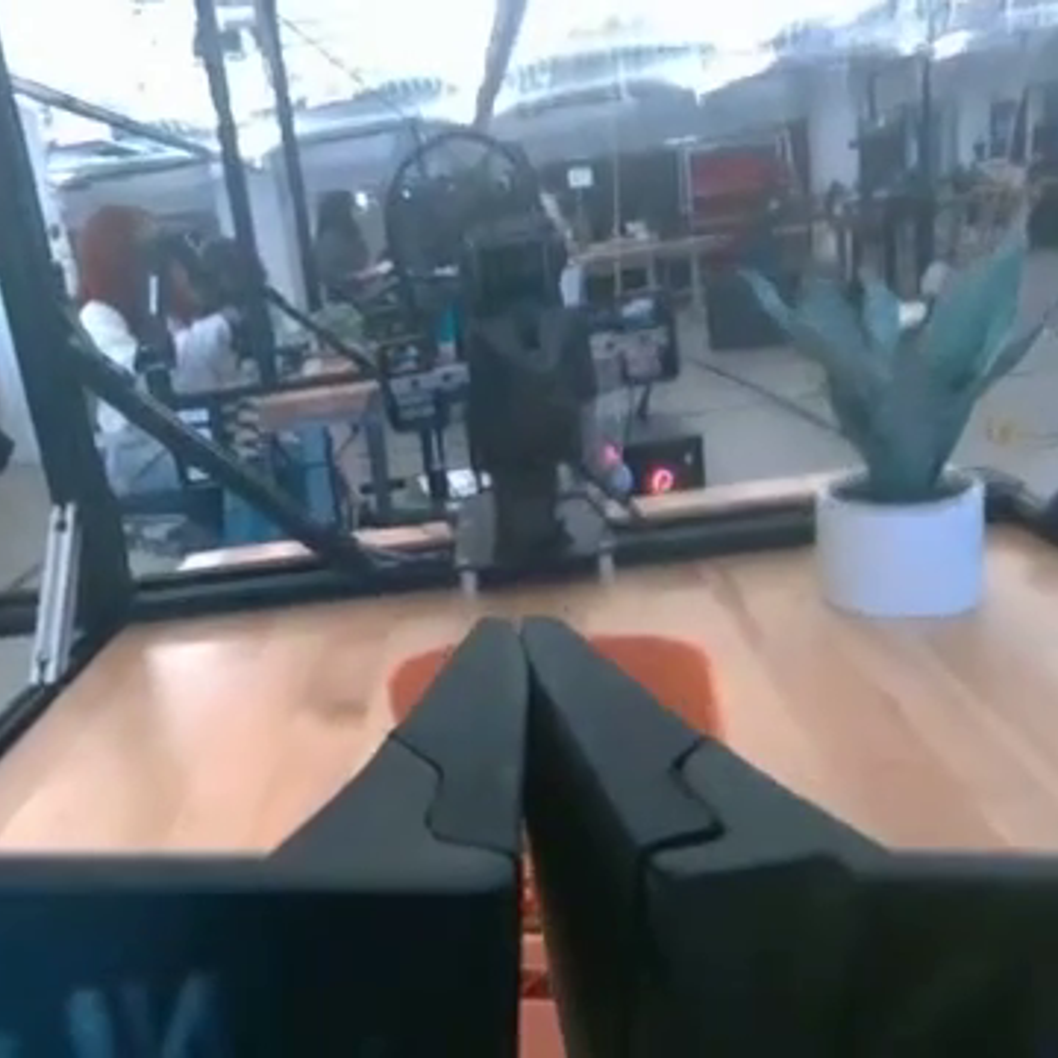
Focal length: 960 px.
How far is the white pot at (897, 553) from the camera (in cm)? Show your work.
Real size ≈ 7.1 cm
Edge pixels: (900, 506), (900, 615)
Apparent size = 615 - 506 = 109 px
Depth = focal length · real size / apparent size = 960 · 7.1 / 109 = 62.5 cm
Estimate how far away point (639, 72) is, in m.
3.807
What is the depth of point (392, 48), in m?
3.407
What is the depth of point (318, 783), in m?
0.513
